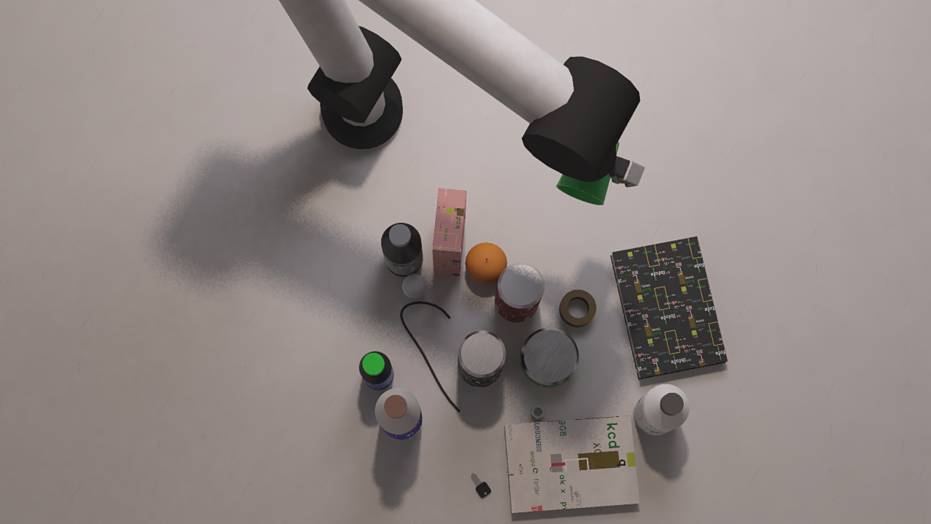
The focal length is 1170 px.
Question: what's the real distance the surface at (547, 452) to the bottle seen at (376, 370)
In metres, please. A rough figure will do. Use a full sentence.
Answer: A straight line from the surface at (547, 452) to the bottle seen at (376, 370) would be 0.3m long.

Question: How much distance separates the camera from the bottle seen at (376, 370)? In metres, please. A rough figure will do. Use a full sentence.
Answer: The estimated depth of the bottle seen at (376, 370) from the camera is 1.6m.

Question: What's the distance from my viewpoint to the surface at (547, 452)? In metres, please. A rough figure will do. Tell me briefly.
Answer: The surface at (547, 452) is at a depth of 1.7m.

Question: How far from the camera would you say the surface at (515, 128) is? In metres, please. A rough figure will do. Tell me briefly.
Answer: The depth of the surface at (515, 128) is 1.8m.

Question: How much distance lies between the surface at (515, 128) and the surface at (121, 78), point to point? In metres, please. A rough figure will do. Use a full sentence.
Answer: The straight-line distance between the surface at (515, 128) and the surface at (121, 78) is 0.6m.

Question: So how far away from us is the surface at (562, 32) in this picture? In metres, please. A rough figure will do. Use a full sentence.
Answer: In this image, the depth of the surface at (562, 32) is roughly 1.9m.

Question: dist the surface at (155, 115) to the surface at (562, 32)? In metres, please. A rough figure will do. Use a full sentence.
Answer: Taking depth into account, the surface at (155, 115) and the surface at (562, 32) are 0.6m apart.

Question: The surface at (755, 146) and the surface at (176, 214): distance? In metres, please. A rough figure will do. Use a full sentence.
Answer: The distance of the surface at (755, 146) from the surface at (176, 214) is about 0.9m.

